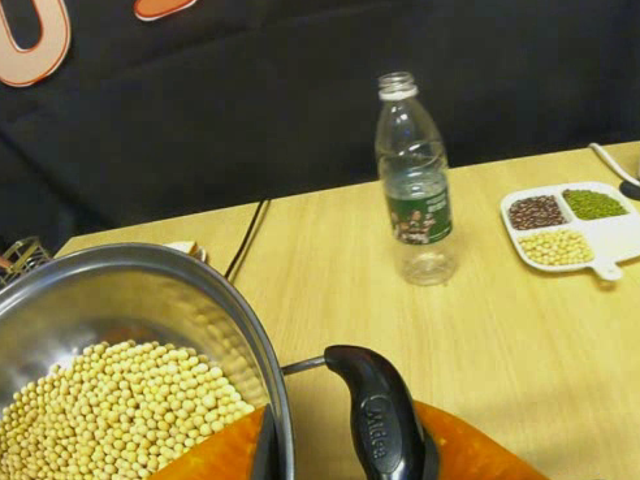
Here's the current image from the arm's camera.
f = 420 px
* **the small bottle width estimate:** 5.8cm.
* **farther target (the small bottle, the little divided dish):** The little divided dish.
